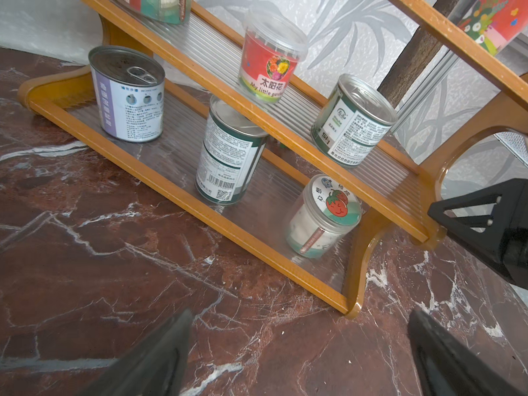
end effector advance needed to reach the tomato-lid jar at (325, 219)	0.167 m
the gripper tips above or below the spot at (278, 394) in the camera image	above
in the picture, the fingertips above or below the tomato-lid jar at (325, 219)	below
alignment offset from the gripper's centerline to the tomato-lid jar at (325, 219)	0.034 m to the right, 0.057 m down
